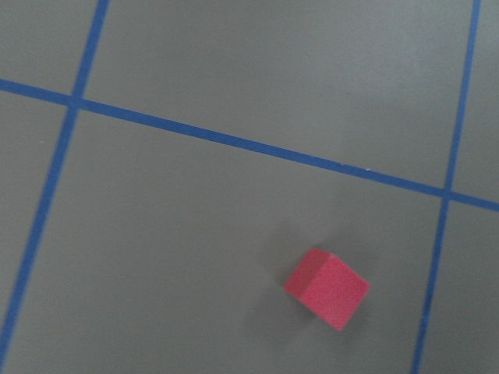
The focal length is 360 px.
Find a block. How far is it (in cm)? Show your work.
Location: (326, 286)
Endpoints: (299, 264), (356, 308)
Size in the image = sqrt((356 - 299)**2 + (308 - 264)**2) = 72 px
True size ~ 6.6 cm
Distance = focal length * true size / size in the image = 360 * 6.6 / 72 = 33.0 cm
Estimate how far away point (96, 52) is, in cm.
33.9
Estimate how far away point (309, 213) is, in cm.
37.7
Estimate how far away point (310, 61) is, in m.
0.385
